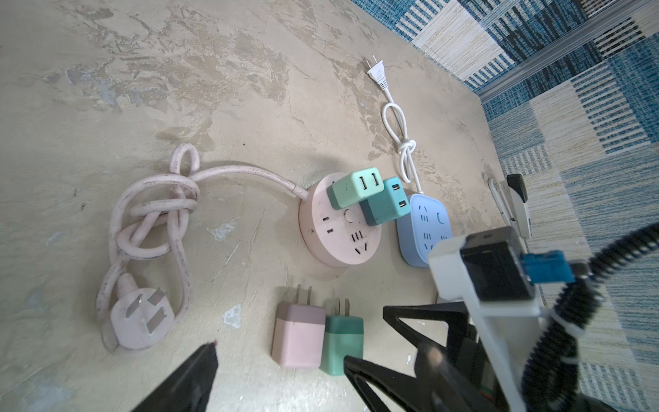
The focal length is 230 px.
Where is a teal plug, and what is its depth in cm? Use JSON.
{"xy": [385, 206], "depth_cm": 24.9}
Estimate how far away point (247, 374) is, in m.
0.193
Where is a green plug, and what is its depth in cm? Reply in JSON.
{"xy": [344, 328], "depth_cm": 22.2}
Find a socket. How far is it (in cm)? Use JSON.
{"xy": [342, 241], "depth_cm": 24.8}
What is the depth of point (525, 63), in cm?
66.3
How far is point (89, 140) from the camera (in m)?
0.181
